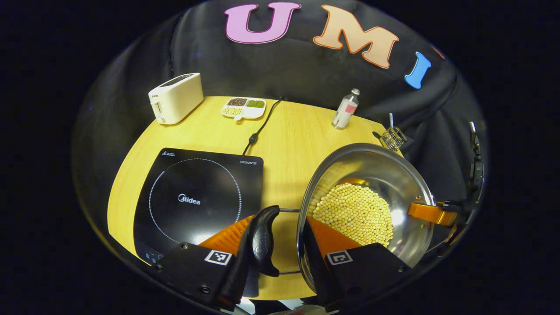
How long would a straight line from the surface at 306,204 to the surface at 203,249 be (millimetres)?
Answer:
93 millimeters
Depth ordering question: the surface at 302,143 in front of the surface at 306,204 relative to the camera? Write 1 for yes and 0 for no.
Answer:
0
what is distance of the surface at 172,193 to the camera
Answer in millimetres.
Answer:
198 millimeters
